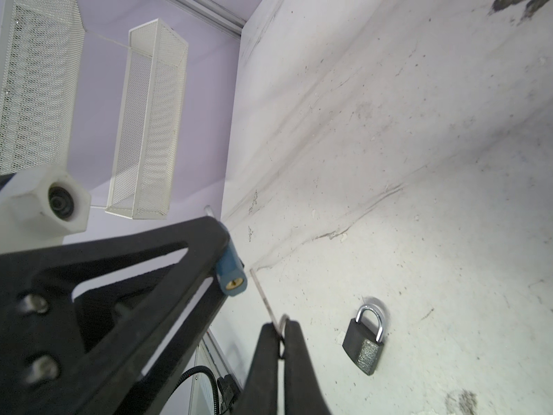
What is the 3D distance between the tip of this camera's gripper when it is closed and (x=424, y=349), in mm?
143

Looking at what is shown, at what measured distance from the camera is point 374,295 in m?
0.211

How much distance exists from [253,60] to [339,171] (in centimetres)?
38.0

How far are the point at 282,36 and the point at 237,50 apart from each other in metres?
0.284

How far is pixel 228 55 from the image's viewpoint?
2.020ft

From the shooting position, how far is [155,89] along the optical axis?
0.393 m

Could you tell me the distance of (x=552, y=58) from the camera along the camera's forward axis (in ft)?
0.425

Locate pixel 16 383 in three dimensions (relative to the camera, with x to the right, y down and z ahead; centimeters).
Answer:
(-6.8, 4.3, 6.2)

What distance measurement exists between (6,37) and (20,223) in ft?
1.583

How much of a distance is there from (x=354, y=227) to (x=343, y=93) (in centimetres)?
14.6

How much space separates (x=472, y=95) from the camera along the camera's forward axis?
0.526ft

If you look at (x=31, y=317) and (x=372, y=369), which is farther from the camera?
(x=372, y=369)

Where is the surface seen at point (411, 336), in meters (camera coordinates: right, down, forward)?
(0.105, 0.093, 0.182)

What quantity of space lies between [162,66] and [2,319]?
43.8 cm

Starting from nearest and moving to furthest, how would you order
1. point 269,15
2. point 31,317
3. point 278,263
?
point 31,317 → point 278,263 → point 269,15

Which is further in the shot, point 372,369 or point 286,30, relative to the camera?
point 286,30

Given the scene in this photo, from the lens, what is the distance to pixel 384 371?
0.649 feet

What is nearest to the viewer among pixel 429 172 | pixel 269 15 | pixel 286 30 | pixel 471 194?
pixel 471 194

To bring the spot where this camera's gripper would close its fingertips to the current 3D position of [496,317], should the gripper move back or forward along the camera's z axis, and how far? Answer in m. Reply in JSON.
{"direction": "forward", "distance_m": 0.046}

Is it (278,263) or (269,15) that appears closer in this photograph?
(278,263)

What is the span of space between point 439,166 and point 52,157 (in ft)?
1.763

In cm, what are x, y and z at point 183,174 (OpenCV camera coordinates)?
(-23.2, -7.8, 57.6)

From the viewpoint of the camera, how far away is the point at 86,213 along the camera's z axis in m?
0.145

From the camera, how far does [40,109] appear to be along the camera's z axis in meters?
0.373

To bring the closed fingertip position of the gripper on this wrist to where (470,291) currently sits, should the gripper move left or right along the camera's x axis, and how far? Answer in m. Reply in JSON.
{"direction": "right", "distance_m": 0.128}

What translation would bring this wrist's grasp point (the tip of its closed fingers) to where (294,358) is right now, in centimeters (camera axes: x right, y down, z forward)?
(0.6, -0.5, -2.3)

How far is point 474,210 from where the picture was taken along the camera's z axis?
15.5cm
